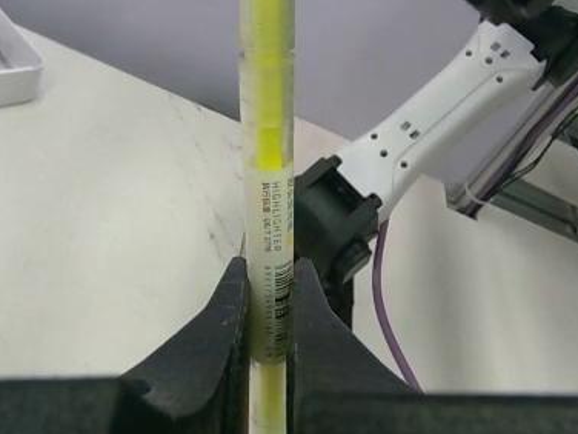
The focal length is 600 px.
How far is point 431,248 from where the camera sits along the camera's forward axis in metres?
0.73

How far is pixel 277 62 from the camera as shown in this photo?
0.10 metres

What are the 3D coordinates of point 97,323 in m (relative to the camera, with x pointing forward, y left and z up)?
(0.478, 0.151, -0.084)

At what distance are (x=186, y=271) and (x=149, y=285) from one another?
4.0 centimetres

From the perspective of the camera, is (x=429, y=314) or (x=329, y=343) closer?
(x=329, y=343)

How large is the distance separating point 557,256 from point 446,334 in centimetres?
31.3

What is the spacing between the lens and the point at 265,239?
12.1cm

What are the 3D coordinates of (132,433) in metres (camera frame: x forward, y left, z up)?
(0.040, 0.010, -0.014)

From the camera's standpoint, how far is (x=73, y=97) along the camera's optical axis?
0.64 m

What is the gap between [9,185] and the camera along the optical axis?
1.743 ft

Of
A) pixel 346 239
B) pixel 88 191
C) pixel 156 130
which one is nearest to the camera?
pixel 346 239

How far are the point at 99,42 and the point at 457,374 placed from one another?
1.868 feet

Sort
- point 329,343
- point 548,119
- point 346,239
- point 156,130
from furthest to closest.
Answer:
1. point 548,119
2. point 156,130
3. point 346,239
4. point 329,343

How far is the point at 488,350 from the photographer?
650 mm

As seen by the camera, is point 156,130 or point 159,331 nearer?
point 159,331

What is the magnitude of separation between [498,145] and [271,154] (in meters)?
0.72

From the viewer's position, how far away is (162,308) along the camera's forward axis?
51.4 cm

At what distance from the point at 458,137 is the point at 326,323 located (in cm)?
42.1

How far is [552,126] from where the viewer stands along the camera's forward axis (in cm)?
71.6

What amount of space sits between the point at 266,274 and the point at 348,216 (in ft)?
1.14

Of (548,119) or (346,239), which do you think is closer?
(346,239)

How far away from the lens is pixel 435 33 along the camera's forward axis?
691 millimetres

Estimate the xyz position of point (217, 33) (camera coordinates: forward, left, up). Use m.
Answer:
(0.718, 0.086, 0.221)
